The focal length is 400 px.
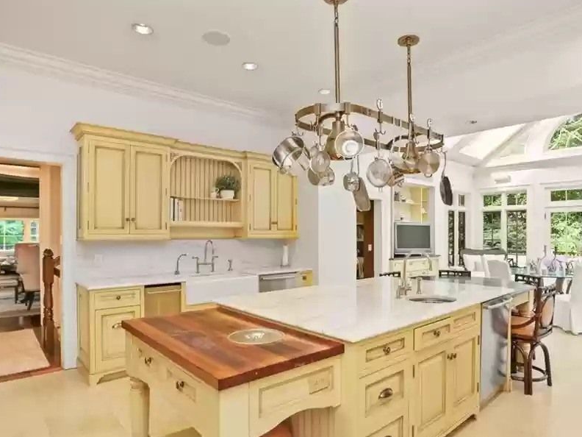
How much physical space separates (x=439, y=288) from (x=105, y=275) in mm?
3342

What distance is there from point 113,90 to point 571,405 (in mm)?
5139

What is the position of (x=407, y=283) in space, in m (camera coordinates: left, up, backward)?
(-0.93, -0.52, -3.11)

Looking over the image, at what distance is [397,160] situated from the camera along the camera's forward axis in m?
2.84

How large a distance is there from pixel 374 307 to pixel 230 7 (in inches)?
90.4

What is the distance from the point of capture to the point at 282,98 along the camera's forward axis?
15.7 ft

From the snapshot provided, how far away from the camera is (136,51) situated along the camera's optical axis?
12.0 ft

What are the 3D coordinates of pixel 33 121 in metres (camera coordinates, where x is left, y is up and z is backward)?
(2.42, 0.92, -4.02)

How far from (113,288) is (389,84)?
3326 mm

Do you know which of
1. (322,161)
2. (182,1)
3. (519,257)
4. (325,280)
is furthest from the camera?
(519,257)

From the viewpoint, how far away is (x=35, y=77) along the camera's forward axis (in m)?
4.01

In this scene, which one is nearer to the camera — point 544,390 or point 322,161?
point 322,161

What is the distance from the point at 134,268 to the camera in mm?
4504

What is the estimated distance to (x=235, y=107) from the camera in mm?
5087

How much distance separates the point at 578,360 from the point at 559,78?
9.89 ft

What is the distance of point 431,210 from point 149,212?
6331 millimetres

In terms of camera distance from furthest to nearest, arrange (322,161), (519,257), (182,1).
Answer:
(519,257) > (182,1) > (322,161)

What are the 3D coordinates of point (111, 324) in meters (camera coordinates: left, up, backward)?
(1.62, -0.97, -3.77)

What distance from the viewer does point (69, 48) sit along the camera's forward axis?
3641 millimetres

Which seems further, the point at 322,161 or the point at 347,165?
the point at 347,165

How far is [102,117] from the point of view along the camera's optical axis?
4336 millimetres

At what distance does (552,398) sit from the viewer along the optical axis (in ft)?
10.2
